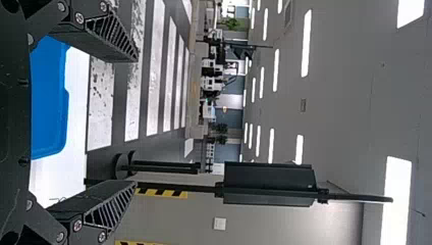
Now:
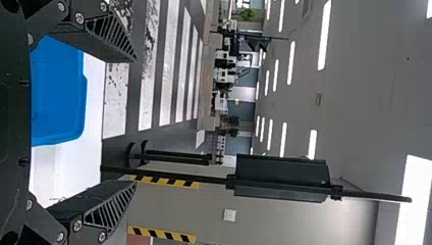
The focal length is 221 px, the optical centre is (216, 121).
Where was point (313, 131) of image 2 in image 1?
[299, 136]
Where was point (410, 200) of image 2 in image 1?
[391, 200]
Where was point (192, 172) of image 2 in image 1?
[180, 181]
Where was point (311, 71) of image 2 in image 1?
[295, 78]
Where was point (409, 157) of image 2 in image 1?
[389, 159]
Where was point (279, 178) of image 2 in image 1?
[267, 184]
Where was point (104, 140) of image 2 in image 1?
[88, 152]
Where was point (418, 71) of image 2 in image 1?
[392, 77]
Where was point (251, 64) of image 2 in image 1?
[237, 72]
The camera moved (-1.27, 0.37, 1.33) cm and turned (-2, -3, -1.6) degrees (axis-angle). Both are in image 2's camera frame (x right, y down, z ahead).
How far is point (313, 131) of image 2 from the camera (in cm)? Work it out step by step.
Same point in image 1: (299, 136)
Lens distortion: small
With the camera's turn undone = (299, 136) rotated by (2, 3, 1.6) degrees = (312, 131)
Shift in x = 312 - 313 = -1 px, too small to triangulate
Depth by eye ≈ 431.5 cm
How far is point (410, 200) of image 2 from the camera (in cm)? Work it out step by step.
Same point in image 1: (391, 200)
Lens distortion: small
With the camera's turn undone = (391, 200) rotated by (2, 3, 1.6) degrees = (406, 200)
Shift in x = 406 - 410 = -4 px, too small to triangulate
Depth by eye ≈ 155.1 cm
